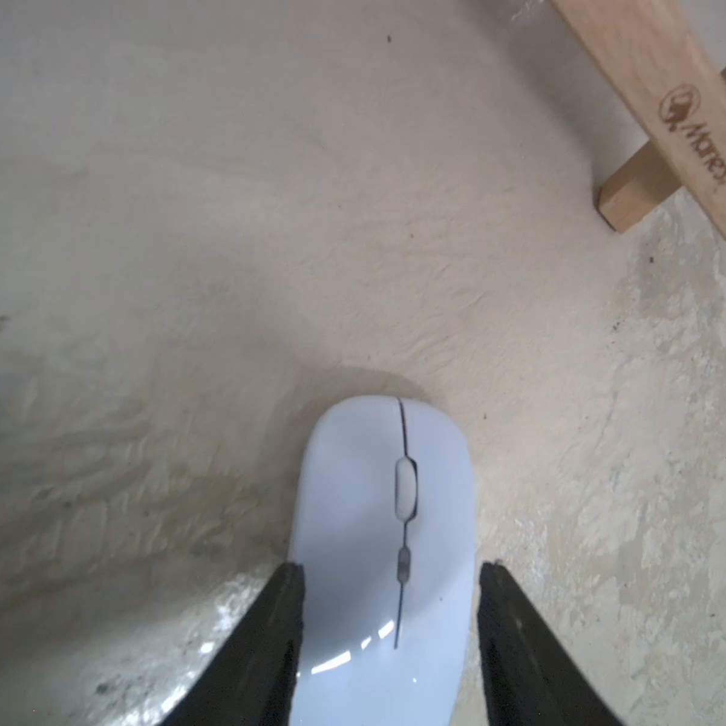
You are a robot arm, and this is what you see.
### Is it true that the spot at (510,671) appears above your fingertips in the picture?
no

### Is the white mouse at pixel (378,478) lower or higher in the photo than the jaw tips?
higher

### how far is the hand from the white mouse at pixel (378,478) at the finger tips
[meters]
0.027m

